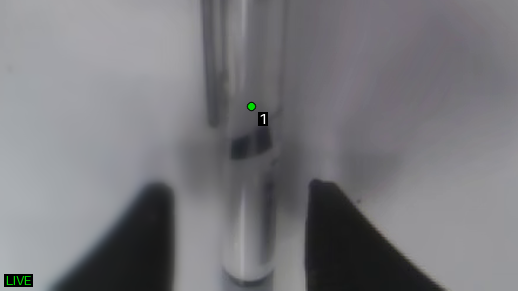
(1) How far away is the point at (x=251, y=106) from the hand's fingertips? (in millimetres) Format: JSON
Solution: {"value_mm": 30}
